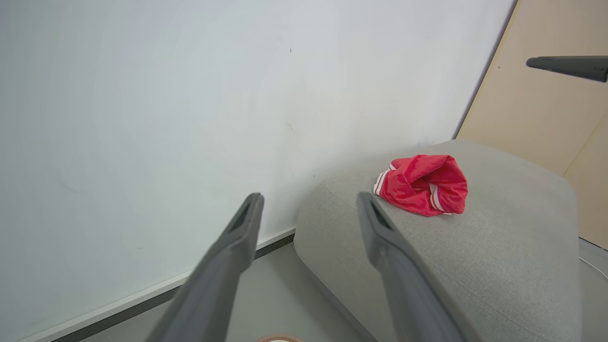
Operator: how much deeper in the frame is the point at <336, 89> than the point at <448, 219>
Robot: around 16.6 cm
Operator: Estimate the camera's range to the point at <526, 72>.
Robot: around 115.3 cm
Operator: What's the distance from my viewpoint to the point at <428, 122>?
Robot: around 115.3 cm
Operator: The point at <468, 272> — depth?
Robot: around 38.1 cm
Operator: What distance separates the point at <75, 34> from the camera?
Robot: around 27.9 cm
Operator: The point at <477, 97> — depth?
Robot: around 133.9 cm
